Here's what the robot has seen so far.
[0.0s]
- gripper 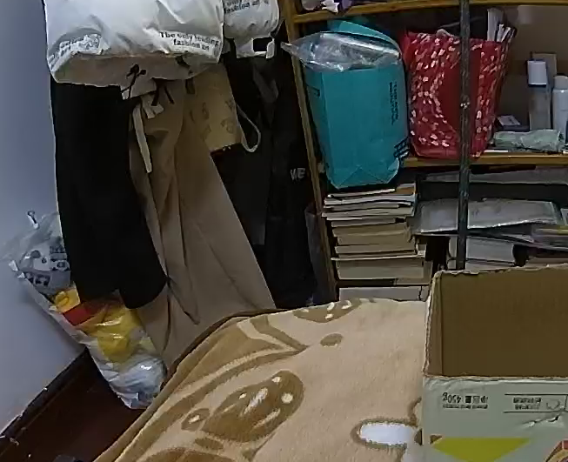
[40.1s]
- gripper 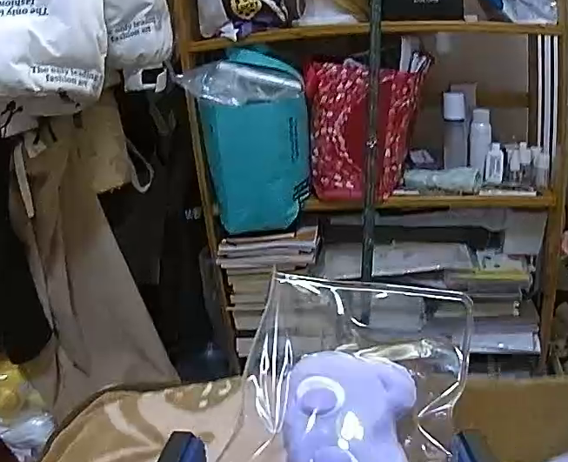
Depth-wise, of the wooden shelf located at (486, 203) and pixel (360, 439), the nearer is pixel (360, 439).
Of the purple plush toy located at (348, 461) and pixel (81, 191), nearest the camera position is the purple plush toy located at (348, 461).
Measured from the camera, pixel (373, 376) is 113 mm away.
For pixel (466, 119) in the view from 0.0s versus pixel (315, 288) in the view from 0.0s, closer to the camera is pixel (466, 119) in the view from 0.0s.
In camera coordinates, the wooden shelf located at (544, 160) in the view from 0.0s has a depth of 984 mm.
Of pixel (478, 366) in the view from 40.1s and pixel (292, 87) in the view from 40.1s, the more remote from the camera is pixel (478, 366) in the view from 40.1s.
